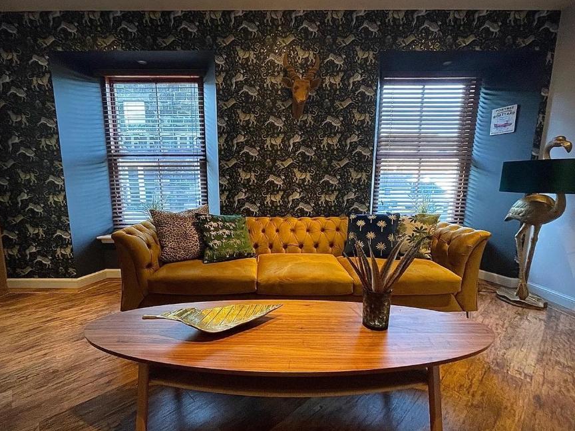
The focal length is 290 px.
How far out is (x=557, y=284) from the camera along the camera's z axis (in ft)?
9.96

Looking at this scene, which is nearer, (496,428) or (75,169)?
(496,428)

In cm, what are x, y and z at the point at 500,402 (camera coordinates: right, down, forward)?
(115, 102, 162)

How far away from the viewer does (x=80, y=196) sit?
3074 millimetres

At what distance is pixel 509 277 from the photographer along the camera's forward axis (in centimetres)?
339

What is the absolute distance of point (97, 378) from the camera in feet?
5.38

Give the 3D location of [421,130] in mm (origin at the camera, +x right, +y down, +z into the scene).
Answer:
(1567, -1000, 3623)

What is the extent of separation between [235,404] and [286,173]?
2.25m

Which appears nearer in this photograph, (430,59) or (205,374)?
(205,374)

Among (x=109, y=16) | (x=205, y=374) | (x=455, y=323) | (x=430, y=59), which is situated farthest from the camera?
(x=430, y=59)

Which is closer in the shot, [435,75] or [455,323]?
[455,323]

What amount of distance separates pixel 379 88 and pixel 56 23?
11.2 feet

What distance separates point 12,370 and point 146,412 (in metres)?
1.22

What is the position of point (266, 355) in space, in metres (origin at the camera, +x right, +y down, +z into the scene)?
(-0.09, 0.57, 1.14)

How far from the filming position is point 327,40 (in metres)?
3.04

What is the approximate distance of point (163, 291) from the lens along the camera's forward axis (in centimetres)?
214

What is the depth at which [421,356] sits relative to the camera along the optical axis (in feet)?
3.85

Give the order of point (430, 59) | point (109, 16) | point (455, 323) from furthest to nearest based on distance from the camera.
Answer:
point (430, 59) > point (109, 16) > point (455, 323)

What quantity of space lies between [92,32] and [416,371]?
12.7ft

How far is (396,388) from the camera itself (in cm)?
123

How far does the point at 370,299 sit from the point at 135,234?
181 centimetres

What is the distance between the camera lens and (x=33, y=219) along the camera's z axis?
2.92 meters

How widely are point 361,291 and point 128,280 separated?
71.4 inches
